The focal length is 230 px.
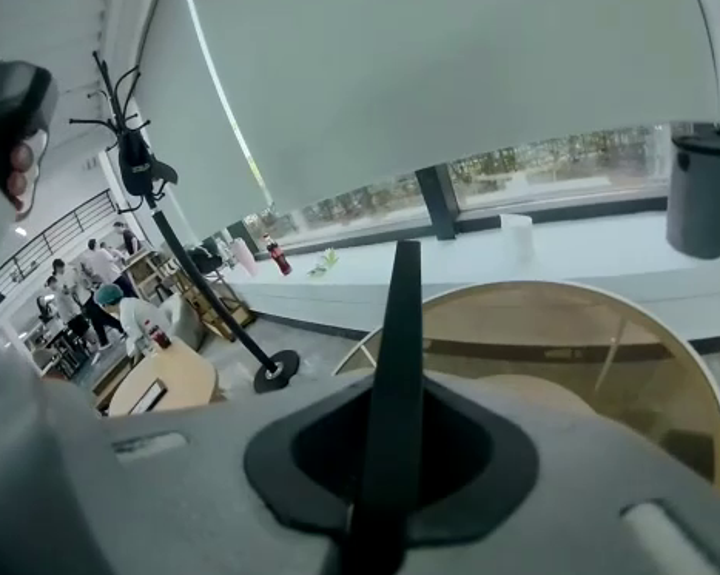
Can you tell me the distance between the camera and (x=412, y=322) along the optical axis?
0.103 m

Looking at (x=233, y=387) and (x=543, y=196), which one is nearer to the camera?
(x=543, y=196)

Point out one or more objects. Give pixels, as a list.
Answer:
- round table (597,341)
- grey bin (705,213)

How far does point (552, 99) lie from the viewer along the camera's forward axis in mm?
334

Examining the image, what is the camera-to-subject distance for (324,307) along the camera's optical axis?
118.4 centimetres

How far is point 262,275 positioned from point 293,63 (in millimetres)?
1238

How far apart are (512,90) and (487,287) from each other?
0.513 metres

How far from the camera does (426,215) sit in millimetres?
967

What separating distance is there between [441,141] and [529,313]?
1.747 ft

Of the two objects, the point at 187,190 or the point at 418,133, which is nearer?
the point at 418,133

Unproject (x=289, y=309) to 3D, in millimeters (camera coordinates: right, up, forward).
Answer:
(-440, -138, 1459)

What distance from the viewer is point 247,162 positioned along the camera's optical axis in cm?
111.5

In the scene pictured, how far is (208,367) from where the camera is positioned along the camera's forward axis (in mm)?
683

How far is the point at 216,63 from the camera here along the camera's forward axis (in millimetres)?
778

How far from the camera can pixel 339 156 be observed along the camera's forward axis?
31.14 inches

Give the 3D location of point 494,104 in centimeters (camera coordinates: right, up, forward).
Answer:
(33.7, 47.3, 42.4)

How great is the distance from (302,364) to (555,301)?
1274 mm

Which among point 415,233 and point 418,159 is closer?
point 418,159
